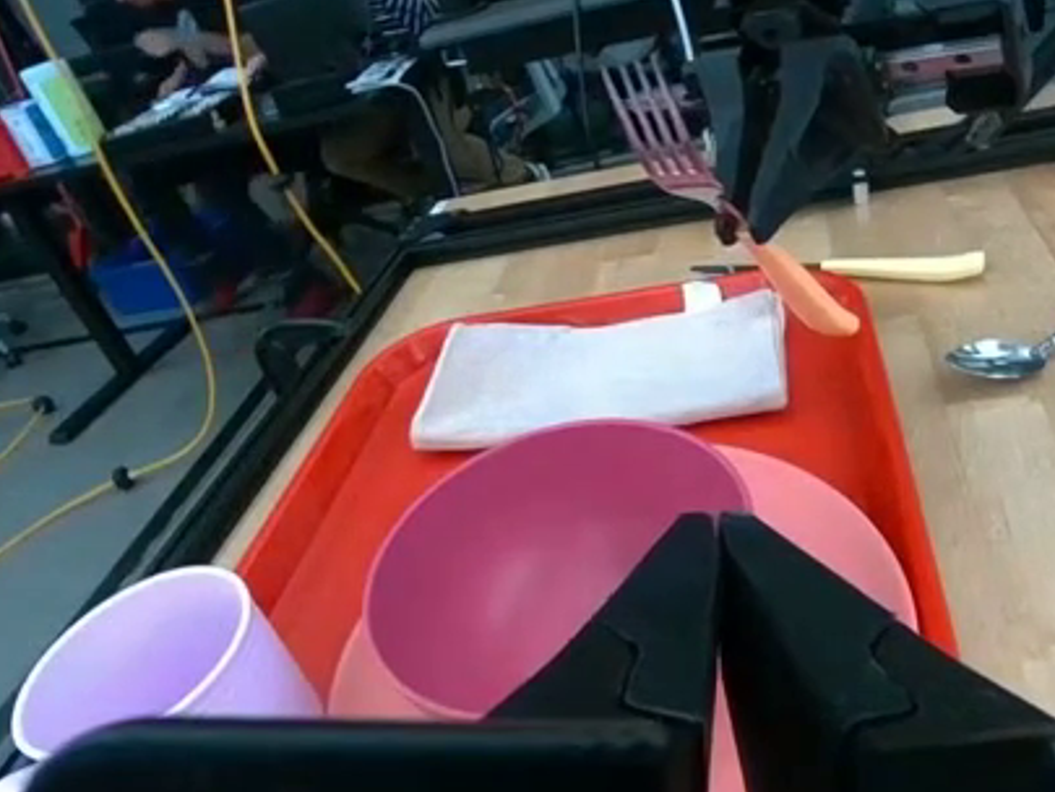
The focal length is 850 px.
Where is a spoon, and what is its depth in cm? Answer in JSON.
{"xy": [1004, 360], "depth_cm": 46.0}
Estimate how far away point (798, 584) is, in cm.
8.3
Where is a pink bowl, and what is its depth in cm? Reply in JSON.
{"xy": [522, 540], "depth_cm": 37.6}
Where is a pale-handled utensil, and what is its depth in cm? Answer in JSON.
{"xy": [939, 269], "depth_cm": 56.5}
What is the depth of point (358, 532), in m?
0.490
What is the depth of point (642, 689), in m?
0.063
